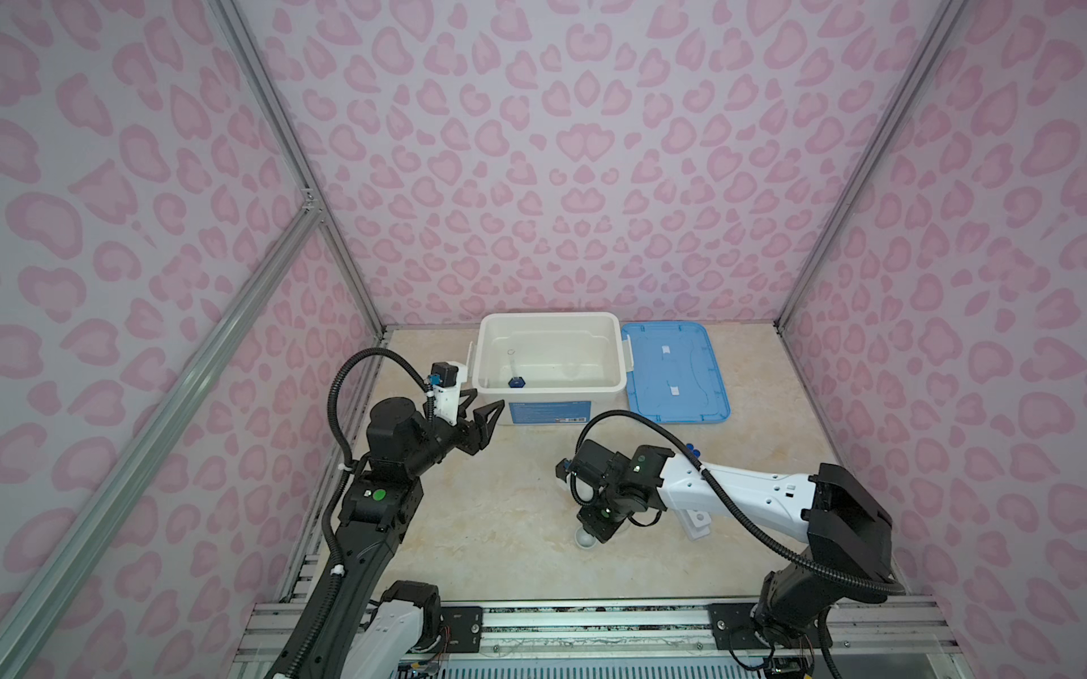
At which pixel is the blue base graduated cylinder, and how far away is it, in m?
(516, 382), 1.089 m
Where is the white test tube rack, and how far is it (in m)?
(697, 522), 0.826 m
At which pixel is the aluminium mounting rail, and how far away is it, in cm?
(546, 635), 74.9 cm
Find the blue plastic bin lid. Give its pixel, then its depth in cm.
(675, 377), 110.6 cm
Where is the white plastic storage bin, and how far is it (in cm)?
(552, 368), 112.5 cm
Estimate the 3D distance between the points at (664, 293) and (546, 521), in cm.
69.0
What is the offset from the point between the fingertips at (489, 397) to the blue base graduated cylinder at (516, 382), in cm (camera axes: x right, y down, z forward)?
1.0, -0.9, 35.7
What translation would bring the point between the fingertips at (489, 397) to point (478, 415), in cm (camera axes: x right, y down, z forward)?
-0.3, 2.0, -8.6
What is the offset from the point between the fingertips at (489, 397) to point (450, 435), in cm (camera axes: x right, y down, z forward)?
-4.2, 4.9, -9.6
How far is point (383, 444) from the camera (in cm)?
53.1
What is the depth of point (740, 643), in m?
0.730
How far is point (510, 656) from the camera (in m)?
0.723
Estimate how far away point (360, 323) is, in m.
1.188
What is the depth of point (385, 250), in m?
1.074
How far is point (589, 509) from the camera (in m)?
0.716
